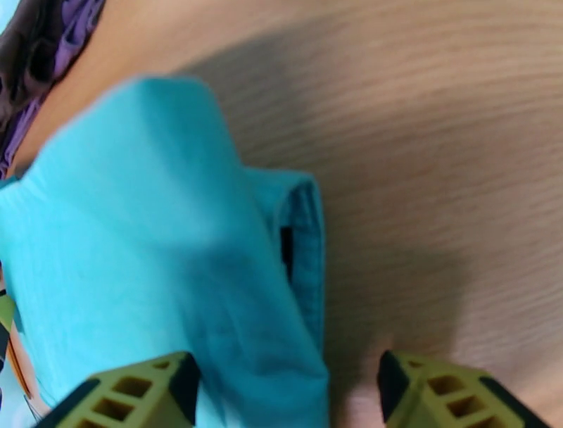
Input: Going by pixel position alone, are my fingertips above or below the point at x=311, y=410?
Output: The fingertips appear above the point at x=311, y=410 in the frame.
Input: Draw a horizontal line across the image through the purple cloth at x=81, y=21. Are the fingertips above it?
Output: No.
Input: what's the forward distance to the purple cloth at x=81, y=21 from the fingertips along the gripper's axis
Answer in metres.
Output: 0.156 metres ahead.
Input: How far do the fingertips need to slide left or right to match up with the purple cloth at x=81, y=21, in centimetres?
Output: From here, 18.1 centimetres to the left.
